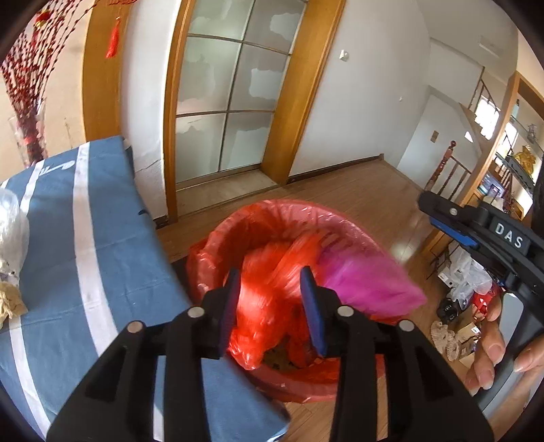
### how far between the point at x=395, y=186 and the bin near x=272, y=211
About 10.1 feet.

### dist the point at x=371, y=121 to the point at x=387, y=116?
About 1.7 feet.

### If you stretched a string from the point at x=293, y=232 straight to the point at x=372, y=116, how long would it be?
About 8.0 feet.

